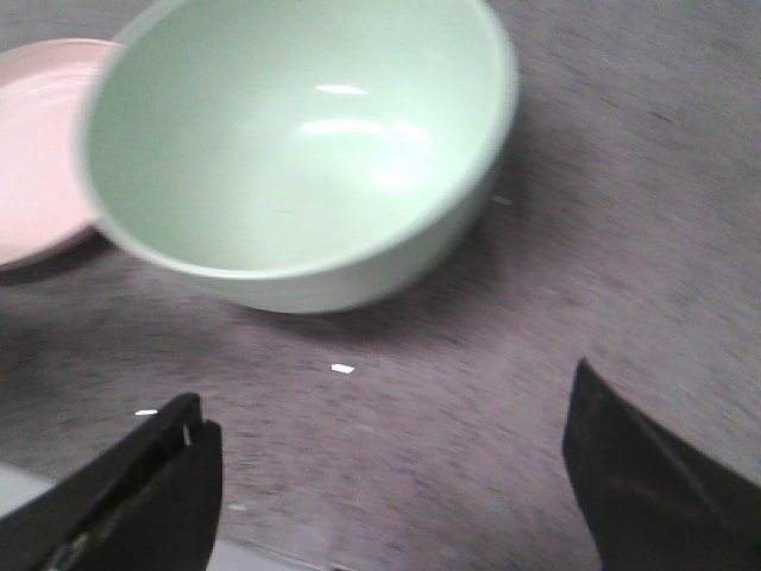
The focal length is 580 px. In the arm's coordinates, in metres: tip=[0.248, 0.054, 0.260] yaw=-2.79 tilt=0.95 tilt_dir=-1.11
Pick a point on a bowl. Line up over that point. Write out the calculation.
Bowl: at (291, 154)
Going straight down, the gripper lands at: (450, 550)
Offset right in the picture ≈ -0.075 m
Offset up in the picture ≈ 0.215 m
Picture right, in the arm's axes = (cos(yaw), sin(yaw)) = (cos(-2.79), sin(-2.79)) = (-0.939, -0.344)
Picture up, in the arm's axes = (-sin(yaw), cos(yaw)) = (0.344, -0.939)
Move = offset right * picture right + offset up * picture up = -0.075 * (-0.939, -0.344) + 0.215 * (0.344, -0.939) = (0.144, -0.176) m
Goal = tip + move = (0.248, 0.054) + (0.144, -0.176) = (0.392, -0.122) m
Length of the move = sqrt(0.144^2 + (-0.176)^2) = 0.227 m
Lined up before the move (within 0.02 m)? 0.227 >= 0.02, so no
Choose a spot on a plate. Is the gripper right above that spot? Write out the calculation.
Plate: at (45, 76)
Going straight down, the gripper lands at: (450, 550)
Offset right in the picture ≈ -0.269 m
Offset up in the picture ≈ 0.326 m
Picture right, in the arm's axes = (cos(yaw), sin(yaw)) = (cos(-2.79), sin(-2.79)) = (-0.939, -0.344)
Picture up, in the arm's axes = (-sin(yaw), cos(yaw)) = (0.344, -0.939)
Move = offset right * picture right + offset up * picture up = -0.269 * (-0.939, -0.344) + 0.326 * (0.344, -0.939) = (0.365, -0.214) m
Goal = tip + move = (0.248, 0.054) + (0.365, -0.214) = (0.613, -0.160) m
Length of the move = sqrt(0.365^2 + (-0.214)^2) = 0.423 m
Lined up (within 0.02 m)? 0.423 >= 0.02, so no
